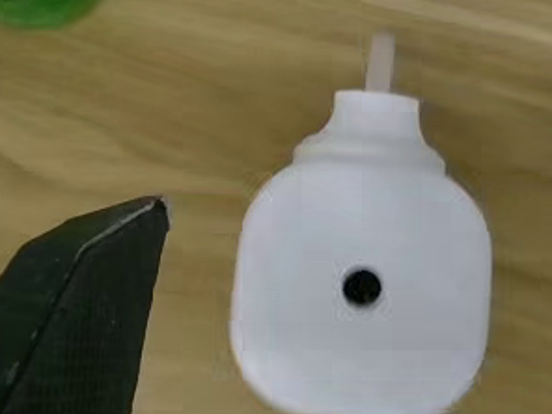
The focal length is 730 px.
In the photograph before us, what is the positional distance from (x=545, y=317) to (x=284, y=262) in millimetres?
80

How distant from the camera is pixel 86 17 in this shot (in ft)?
0.65

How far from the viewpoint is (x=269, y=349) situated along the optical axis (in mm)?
145

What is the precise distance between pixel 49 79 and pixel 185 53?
0.04 meters

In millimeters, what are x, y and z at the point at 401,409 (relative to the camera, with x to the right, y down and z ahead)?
(25, 40, 145)

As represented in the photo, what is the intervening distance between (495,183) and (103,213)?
12.4 centimetres

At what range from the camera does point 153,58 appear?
0.20m

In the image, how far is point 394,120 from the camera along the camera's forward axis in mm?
165

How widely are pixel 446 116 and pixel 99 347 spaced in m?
0.14

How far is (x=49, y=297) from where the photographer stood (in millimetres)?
71

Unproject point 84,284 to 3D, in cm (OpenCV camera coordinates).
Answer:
(-1.9, 0.7, 7.6)

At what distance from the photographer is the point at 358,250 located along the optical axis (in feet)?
0.48

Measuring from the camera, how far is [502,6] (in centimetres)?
19.5

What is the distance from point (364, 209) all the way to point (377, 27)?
0.225 feet

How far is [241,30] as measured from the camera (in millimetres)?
196

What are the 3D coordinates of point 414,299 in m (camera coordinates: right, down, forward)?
(0.028, 0.018, 0.145)

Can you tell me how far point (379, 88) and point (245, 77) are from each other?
0.04 metres

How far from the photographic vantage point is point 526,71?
193 mm
